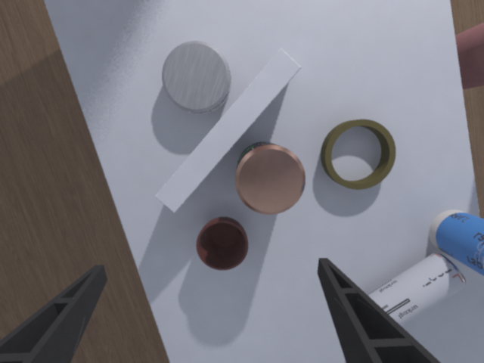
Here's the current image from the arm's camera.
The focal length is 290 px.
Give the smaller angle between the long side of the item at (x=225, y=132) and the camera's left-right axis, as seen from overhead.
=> approximately 49 degrees
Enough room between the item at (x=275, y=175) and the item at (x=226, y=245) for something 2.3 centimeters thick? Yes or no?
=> yes
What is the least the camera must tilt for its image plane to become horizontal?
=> approximately 10 degrees
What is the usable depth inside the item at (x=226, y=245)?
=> approximately 4.8 centimeters
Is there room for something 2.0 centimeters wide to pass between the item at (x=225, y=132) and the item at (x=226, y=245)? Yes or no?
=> yes
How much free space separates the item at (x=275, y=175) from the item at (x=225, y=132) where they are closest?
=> approximately 1.5 centimeters
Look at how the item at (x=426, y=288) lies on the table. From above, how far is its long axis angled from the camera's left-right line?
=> approximately 36 degrees
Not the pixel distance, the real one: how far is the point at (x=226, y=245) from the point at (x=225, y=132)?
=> approximately 18.1 centimeters
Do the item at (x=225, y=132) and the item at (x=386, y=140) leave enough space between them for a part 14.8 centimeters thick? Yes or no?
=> no
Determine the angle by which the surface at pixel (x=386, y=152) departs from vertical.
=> approximately 1 degree
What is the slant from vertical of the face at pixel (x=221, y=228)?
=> approximately 90 degrees
